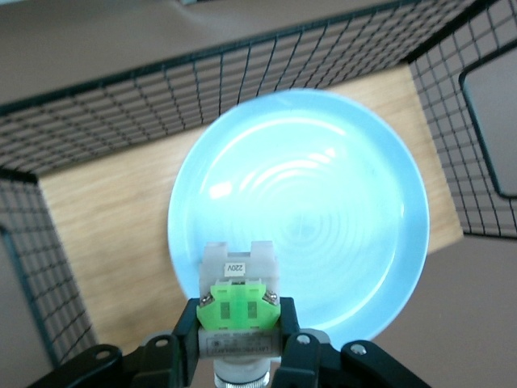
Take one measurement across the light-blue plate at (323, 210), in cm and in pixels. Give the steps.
Physical size ≈ 19.0 cm
Edge pixels: (180, 169), (427, 251)
Apparent size = √((427 − 180)² + (251 − 169)²) = 260 px
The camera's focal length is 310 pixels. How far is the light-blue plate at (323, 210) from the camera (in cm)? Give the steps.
Distance = focal length × physical size / apparent size = 310 × 19.0 / 260 = 22.7 cm
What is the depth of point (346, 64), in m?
0.213
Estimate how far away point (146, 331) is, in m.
0.215
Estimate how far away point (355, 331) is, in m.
0.227
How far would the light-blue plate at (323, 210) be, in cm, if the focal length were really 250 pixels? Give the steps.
Distance = focal length × physical size / apparent size = 250 × 19.0 / 260 = 18.3 cm
